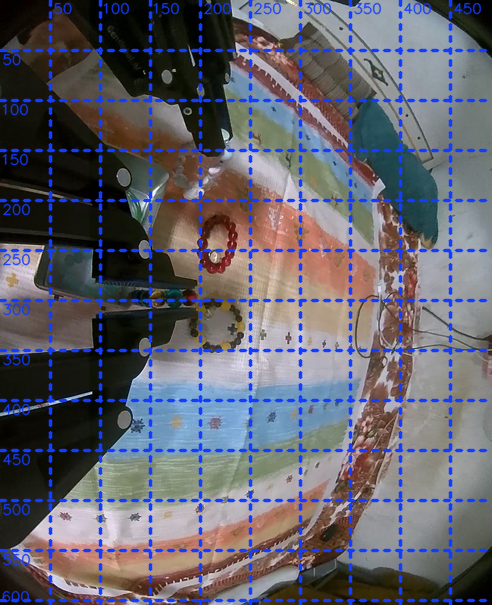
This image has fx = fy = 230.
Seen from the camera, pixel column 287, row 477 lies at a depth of 41 cm.
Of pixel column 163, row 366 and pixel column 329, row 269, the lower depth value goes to pixel column 163, row 366.
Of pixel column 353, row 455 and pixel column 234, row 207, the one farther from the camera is pixel column 353, row 455.
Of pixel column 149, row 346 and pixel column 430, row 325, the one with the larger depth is pixel column 430, row 325.
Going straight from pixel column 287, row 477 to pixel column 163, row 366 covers 40 cm.
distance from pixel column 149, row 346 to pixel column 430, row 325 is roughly 102 cm
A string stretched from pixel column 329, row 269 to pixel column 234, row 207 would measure 25 cm.
